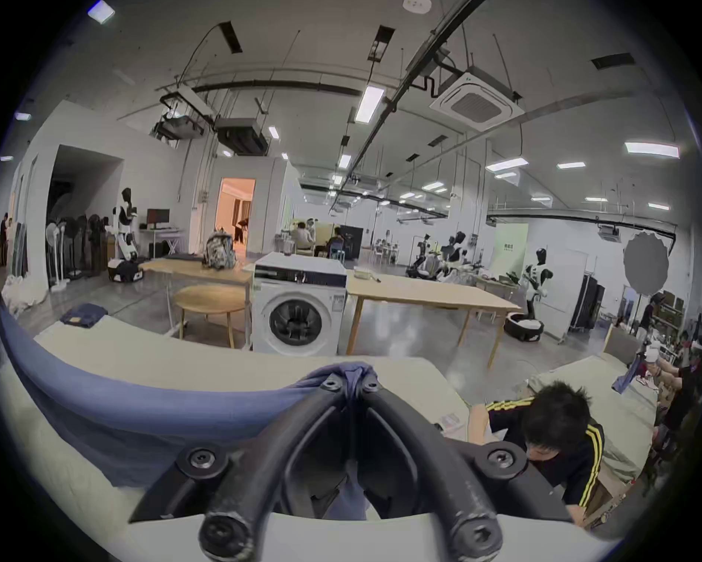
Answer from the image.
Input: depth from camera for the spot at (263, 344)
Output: 132.0 cm.
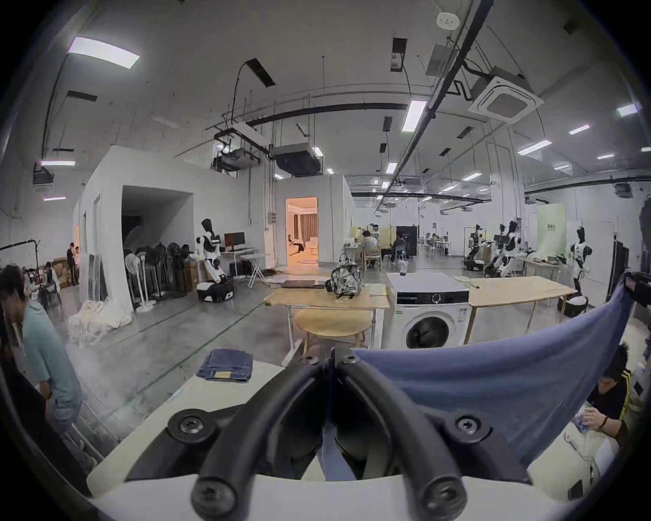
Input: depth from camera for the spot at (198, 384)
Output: 66.1 cm.
